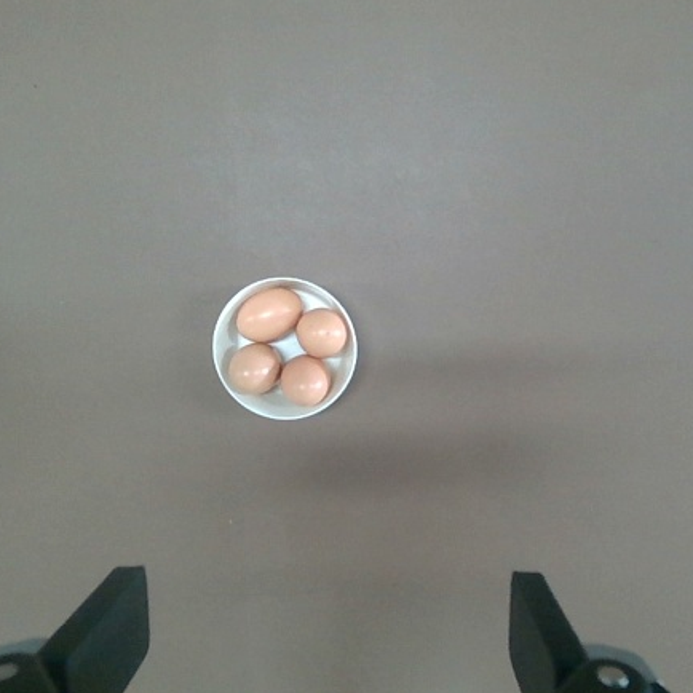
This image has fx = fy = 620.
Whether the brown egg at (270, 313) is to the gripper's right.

Nope.

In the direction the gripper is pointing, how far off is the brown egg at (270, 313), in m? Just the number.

0.357

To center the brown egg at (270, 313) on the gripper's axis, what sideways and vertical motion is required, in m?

0.073 to the left / 0.057 up

